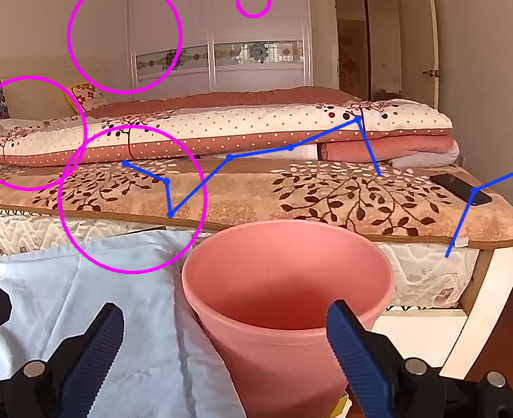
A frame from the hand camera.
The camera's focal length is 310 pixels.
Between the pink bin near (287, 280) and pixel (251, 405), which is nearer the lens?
pixel (251, 405)
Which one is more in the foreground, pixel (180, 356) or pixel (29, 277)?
pixel (180, 356)
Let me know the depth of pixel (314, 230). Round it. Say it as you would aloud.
forty-two centimetres
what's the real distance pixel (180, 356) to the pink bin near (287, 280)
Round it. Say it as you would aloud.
twenty-three centimetres
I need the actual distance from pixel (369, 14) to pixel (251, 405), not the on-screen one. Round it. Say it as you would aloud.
three hundred eighty-nine centimetres
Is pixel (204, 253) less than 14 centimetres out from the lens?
no
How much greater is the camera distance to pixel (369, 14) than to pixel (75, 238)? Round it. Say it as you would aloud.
two hundred twenty-eight centimetres
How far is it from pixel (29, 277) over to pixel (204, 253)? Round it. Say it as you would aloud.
twenty-six centimetres
